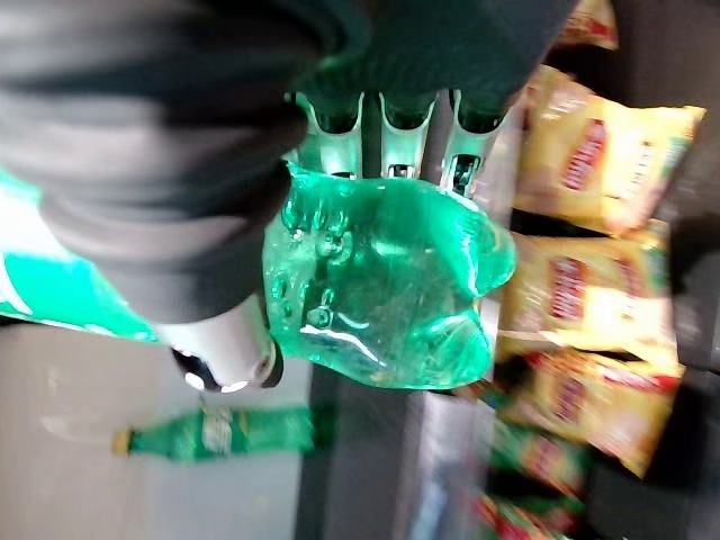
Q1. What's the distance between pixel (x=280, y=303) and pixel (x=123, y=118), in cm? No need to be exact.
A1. 8

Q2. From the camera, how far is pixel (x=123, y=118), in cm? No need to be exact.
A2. 4

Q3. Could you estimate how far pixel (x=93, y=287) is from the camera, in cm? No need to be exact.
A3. 11

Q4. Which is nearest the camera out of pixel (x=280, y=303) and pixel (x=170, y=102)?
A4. pixel (x=170, y=102)

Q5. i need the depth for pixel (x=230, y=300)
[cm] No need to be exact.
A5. 7

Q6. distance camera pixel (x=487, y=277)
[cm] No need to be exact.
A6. 11

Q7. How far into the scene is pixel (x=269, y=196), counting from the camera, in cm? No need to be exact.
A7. 6

